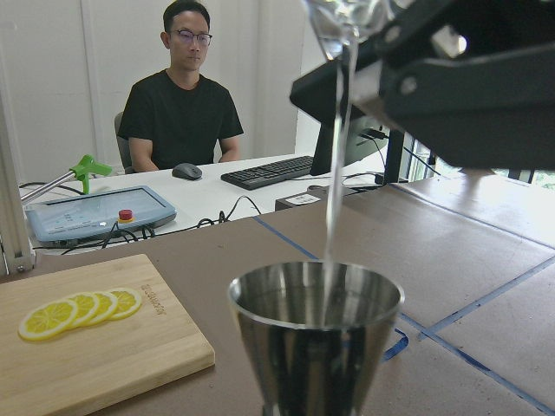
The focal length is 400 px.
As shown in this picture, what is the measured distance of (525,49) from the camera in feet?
0.301

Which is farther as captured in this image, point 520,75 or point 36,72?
point 36,72

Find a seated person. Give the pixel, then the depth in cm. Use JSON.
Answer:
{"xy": [184, 103], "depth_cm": 168.6}

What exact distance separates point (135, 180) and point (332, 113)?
3.782 ft

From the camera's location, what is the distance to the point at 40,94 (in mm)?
2132

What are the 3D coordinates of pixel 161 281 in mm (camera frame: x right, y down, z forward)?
(-151, 92, 523)

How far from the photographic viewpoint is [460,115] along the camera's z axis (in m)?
0.105

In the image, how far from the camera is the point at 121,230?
869mm

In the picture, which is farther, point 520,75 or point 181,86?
point 181,86

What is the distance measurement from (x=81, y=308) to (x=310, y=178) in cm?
102.8

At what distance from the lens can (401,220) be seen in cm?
80.8

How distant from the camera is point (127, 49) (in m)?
2.317

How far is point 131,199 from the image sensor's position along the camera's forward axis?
3.365 ft

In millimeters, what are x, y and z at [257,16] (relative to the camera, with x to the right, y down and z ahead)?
(-120, -1163, 2411)

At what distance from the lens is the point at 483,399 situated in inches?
15.45

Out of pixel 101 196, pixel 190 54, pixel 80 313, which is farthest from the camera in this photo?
pixel 190 54

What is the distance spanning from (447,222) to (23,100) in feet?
7.180

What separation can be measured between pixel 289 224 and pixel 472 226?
367mm
